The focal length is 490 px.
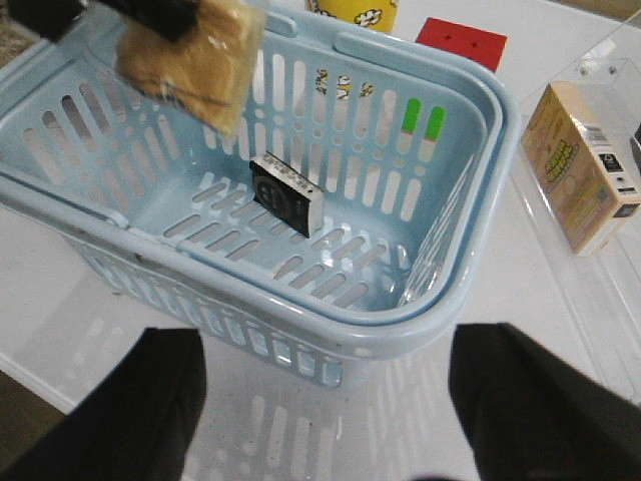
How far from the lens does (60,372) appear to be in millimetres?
396

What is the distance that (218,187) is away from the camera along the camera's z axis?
0.50m

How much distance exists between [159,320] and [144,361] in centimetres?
34.8

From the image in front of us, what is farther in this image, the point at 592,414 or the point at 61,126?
the point at 61,126

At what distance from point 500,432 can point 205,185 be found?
0.45 metres

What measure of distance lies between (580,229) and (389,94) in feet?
0.74

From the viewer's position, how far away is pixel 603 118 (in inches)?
18.58

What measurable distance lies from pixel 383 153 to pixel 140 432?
1.171ft

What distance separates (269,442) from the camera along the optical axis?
1.219 feet

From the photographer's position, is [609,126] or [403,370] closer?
[403,370]

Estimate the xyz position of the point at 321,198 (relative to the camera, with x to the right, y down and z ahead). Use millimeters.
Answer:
(3, -27, 437)

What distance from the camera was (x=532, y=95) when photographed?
573 mm

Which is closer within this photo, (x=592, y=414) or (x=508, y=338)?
(x=592, y=414)

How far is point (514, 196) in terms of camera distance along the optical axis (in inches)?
20.39

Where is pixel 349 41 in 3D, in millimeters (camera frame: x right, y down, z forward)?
(23, -135, 357)

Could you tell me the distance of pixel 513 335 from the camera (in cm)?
9.9

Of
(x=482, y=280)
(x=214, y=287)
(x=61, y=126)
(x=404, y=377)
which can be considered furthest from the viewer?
(x=482, y=280)

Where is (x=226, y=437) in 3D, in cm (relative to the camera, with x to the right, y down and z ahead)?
(-6.8, 15.7, 37.3)

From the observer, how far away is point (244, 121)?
1.496 feet

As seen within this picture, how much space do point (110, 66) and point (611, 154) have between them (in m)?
0.42

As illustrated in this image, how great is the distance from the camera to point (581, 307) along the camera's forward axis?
0.45m

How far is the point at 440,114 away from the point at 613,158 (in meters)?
0.18

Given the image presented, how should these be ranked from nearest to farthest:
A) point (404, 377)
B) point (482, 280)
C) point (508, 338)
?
point (508, 338) < point (404, 377) < point (482, 280)
